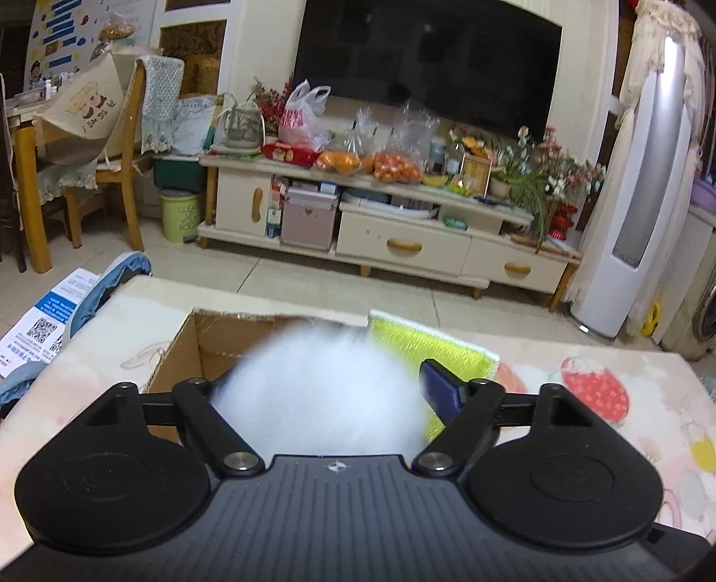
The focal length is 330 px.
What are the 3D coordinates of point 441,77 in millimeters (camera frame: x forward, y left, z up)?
(1023, -360, 755)

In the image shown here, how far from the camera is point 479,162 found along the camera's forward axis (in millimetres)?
1051

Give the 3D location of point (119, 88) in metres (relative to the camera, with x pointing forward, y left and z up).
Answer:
(0.857, 0.824, 0.711)

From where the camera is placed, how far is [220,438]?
0.066 m

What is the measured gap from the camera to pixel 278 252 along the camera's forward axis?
1.281 meters

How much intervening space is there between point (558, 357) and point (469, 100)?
105.1 cm

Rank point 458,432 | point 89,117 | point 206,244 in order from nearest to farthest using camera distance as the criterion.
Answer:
point 458,432 → point 89,117 → point 206,244

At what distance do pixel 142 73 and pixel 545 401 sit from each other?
1.369 metres

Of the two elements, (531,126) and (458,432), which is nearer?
(458,432)

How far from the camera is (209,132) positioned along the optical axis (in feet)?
3.995

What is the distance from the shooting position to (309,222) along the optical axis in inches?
43.43

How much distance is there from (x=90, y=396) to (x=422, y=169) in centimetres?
106.5

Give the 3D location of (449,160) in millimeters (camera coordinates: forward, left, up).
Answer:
(1100, -380, 434)

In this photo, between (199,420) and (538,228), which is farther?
(538,228)

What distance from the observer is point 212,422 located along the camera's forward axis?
0.072 m

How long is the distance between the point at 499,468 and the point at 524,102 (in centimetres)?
137.5

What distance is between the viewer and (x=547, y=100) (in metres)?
0.981

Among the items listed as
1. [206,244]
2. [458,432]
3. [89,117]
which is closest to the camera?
[458,432]

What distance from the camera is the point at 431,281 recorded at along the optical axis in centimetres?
125.3

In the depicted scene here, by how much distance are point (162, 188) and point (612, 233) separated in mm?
1809

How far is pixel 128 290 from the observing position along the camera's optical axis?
0.342 meters

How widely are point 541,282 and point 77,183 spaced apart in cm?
187.1

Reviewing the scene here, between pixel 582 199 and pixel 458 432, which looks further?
pixel 582 199
